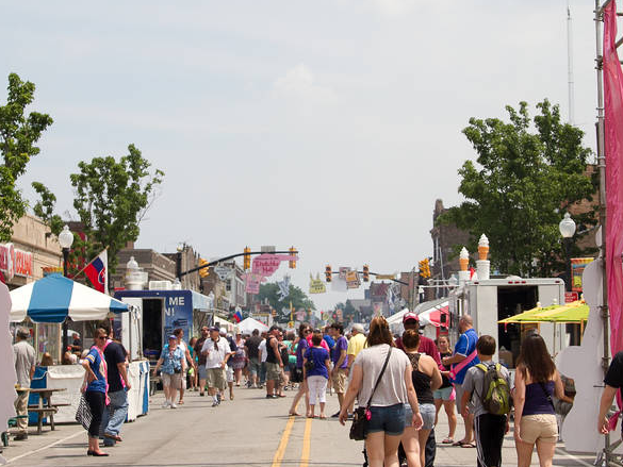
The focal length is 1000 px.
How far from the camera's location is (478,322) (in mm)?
24116

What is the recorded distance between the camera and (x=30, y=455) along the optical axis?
15382 mm

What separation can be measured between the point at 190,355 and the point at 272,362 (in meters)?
3.64

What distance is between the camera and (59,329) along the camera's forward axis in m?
45.5

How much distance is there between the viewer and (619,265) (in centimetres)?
1134

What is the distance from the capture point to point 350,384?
968 cm

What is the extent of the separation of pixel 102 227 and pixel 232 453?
102 feet

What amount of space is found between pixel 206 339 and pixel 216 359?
217 centimetres

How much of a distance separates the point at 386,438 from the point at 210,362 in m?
15.6

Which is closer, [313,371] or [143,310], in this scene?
[313,371]

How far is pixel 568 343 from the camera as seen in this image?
2883cm

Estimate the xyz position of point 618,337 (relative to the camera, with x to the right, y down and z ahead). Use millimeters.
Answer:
(3379, 1151, 11120)

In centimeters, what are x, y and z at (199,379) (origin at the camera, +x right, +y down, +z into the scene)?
(-344, 449, 3055)

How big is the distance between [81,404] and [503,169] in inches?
1122

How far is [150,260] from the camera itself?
69.9 metres

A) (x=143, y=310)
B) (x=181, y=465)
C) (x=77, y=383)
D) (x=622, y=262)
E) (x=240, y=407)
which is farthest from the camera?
(x=143, y=310)

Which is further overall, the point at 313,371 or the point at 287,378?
the point at 287,378

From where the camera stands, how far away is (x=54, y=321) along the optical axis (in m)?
20.7

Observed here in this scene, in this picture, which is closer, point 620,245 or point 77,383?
point 620,245

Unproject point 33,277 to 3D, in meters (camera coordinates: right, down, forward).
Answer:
(-11.03, 1.73, 39.25)

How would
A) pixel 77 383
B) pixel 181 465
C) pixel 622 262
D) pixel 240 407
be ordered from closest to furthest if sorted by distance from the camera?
pixel 622 262 → pixel 181 465 → pixel 77 383 → pixel 240 407

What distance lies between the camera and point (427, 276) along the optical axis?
5796cm

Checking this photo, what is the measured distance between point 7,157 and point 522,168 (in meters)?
22.4
